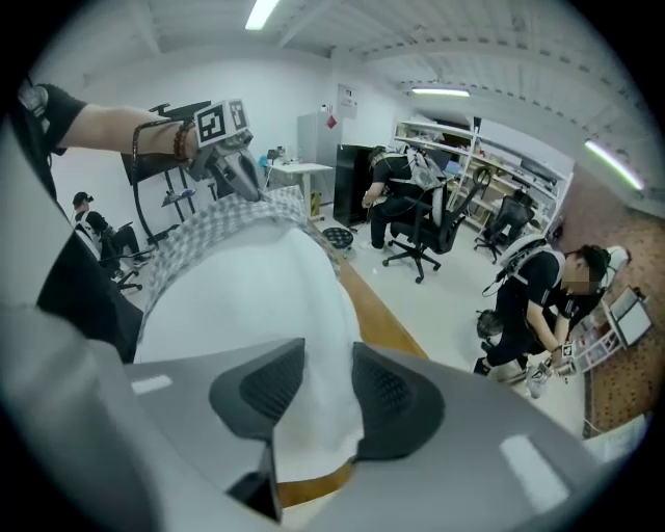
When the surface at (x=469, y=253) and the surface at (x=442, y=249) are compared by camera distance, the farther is the surface at (x=469, y=253).
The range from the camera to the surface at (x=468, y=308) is 1.15 meters.
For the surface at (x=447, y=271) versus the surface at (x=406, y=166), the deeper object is the surface at (x=447, y=271).
